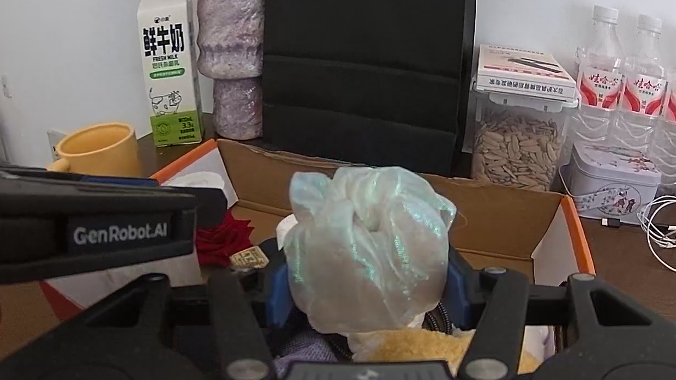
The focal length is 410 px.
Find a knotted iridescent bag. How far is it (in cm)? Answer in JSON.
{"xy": [369, 242], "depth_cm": 11.1}
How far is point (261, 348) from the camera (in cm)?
6.2
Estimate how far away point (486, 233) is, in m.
0.333
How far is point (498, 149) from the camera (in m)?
0.429
